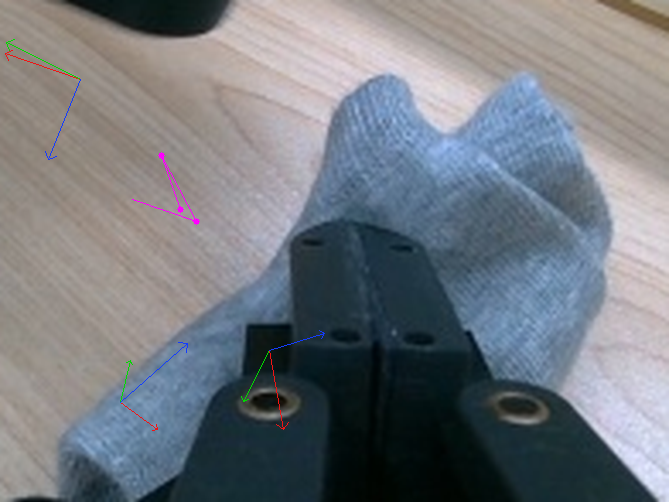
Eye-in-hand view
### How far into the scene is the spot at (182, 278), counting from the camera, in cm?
approx. 13.8 cm

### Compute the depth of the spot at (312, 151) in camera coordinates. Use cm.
approx. 15.7 cm

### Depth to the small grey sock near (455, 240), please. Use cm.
approx. 9.9 cm

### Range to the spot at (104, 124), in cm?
approx. 16.1 cm

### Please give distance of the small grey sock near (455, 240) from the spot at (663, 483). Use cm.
approx. 5.4 cm

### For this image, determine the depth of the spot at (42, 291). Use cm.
approx. 13.6 cm

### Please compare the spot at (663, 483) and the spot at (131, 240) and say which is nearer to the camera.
the spot at (663, 483)

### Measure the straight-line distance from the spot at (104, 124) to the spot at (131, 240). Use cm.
approx. 3.4 cm

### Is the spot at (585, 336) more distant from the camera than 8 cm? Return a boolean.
true

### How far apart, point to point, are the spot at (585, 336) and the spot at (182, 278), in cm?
approx. 7.2 cm

